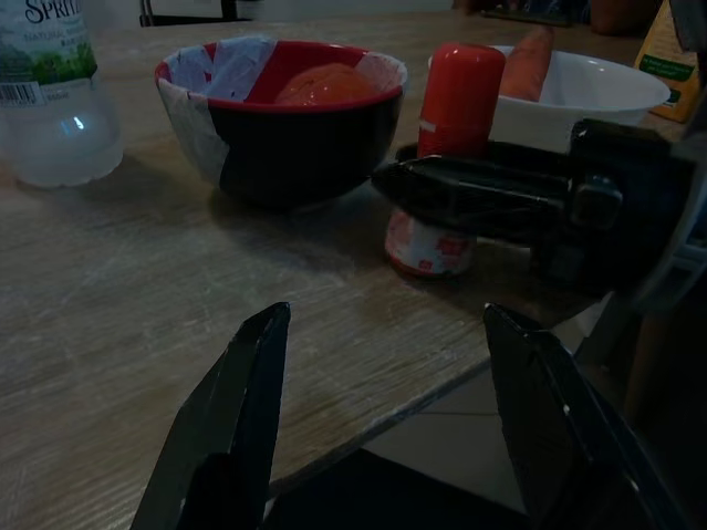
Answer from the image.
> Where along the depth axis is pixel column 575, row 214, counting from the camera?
About 14.7 centimeters.
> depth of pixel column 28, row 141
About 23.8 centimeters.
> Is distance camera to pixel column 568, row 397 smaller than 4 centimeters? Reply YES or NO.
NO.
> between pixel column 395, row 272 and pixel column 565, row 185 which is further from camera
Pixel column 395, row 272.
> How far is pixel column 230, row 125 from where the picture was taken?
About 18.7 centimeters.
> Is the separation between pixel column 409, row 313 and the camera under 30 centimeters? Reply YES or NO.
YES.
